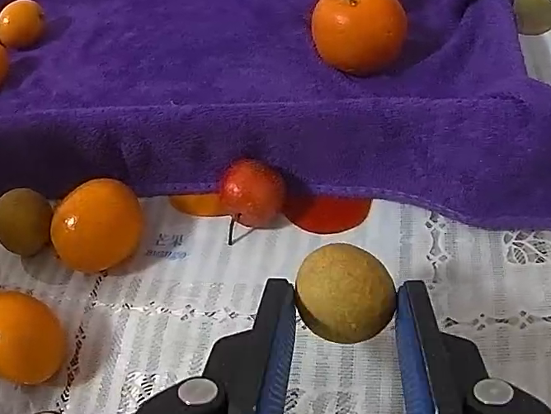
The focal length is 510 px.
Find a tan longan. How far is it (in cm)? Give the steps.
Location: (346, 292)
Edge pixels: (295, 293), (396, 293)
Apparent size = 396 - 295 = 101 px
Real size ≈ 2.4 cm
Depth = focal length * real size / apparent size = 510 * 2.4 / 101 = 12.1 cm
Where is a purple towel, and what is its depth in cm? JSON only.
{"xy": [204, 68], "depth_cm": 24.2}
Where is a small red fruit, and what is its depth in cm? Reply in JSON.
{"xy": [253, 192], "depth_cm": 17.3}
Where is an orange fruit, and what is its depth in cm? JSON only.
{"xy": [96, 225], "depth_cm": 16.0}
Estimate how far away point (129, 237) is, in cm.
16.6
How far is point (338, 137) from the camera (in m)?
0.17
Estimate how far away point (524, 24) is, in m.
0.26
